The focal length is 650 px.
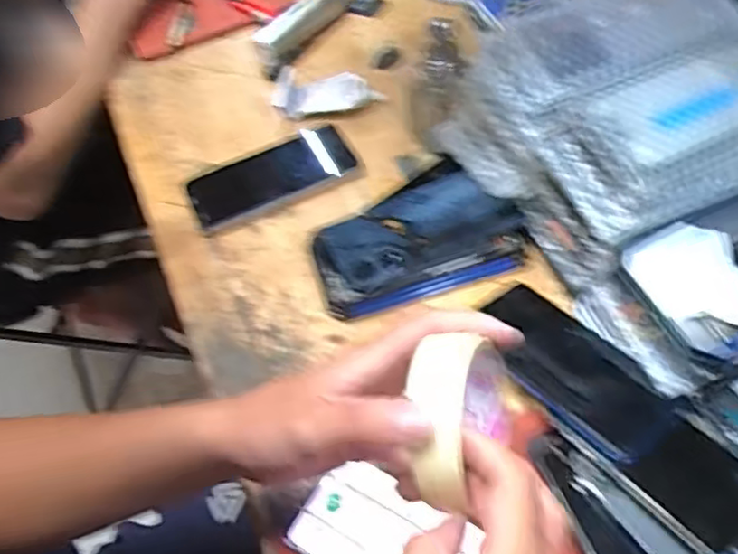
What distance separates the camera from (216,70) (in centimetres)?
71.2

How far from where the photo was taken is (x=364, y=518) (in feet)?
1.383

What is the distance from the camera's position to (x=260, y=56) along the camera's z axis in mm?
695

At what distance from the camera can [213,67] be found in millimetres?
716

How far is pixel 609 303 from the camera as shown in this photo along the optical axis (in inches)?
18.39

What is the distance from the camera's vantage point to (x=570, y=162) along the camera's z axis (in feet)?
1.514

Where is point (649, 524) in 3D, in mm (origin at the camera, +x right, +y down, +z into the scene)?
(173, 152, 396)

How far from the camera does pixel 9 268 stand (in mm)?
760

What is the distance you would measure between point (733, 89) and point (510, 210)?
181mm

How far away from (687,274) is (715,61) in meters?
0.155

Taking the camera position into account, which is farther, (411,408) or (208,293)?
(208,293)

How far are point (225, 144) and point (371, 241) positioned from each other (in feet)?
0.682

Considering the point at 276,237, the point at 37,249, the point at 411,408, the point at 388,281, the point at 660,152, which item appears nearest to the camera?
the point at 411,408

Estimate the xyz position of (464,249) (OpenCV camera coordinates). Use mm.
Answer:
(78, -22, 526)

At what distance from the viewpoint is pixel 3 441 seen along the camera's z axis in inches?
15.73

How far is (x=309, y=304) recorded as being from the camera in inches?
21.06

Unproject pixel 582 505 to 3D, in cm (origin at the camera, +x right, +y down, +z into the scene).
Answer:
(13.8, 14.8, 41.8)

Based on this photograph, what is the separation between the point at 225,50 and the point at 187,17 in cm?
6.1

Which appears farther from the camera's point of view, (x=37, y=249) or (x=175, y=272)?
(x=37, y=249)

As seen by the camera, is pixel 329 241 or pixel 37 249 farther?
pixel 37 249

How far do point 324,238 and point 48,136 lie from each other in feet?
1.067

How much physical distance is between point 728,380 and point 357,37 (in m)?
0.519

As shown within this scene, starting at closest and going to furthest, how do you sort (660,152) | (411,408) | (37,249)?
(411,408)
(660,152)
(37,249)
